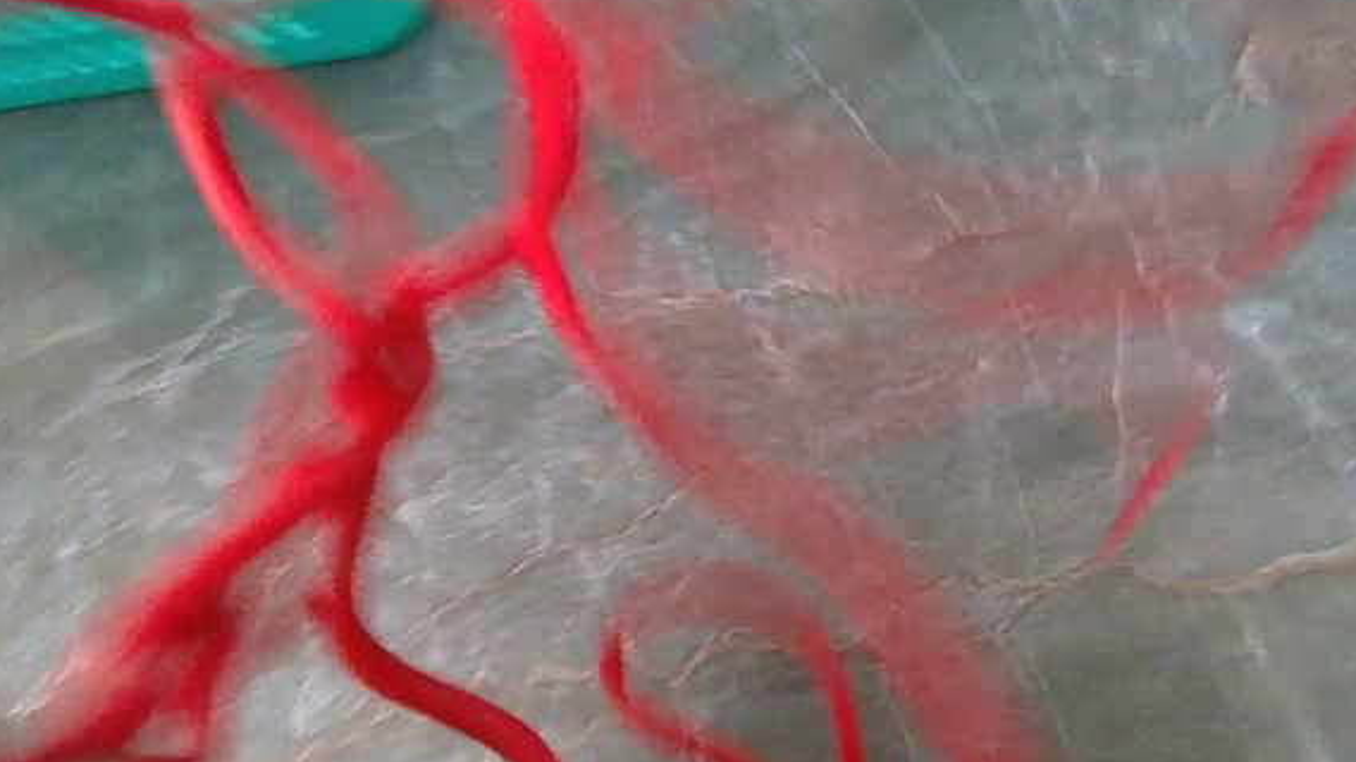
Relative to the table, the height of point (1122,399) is 0.0 cm.
